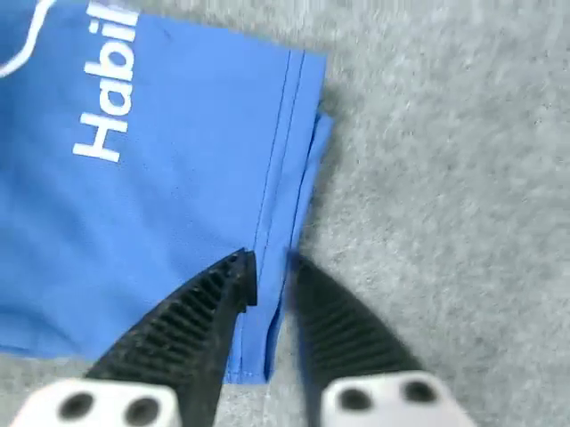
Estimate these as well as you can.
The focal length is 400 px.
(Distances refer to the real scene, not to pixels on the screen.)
1. If I drew a straight line from the spot at pixel column 102, row 106 to the spot at pixel column 369, row 178, how long would it be? Reply in plain English.
Measured in 3D, the distance from the spot at pixel column 102, row 106 to the spot at pixel column 369, row 178 is 131 millimetres.
2. how far away is the spot at pixel column 551, row 37 from the camera in this shot
Reply in plain English.
Measured from the camera, the spot at pixel column 551, row 37 is 202 millimetres away.
3. Say whether the spot at pixel column 153, row 127 sits closer to the lens than the spot at pixel column 318, row 253 does. Reply YES or NO.
YES.
4. Estimate depth: the spot at pixel column 102, row 106. Reply in plain English.
The spot at pixel column 102, row 106 sits 183 millimetres from the camera.
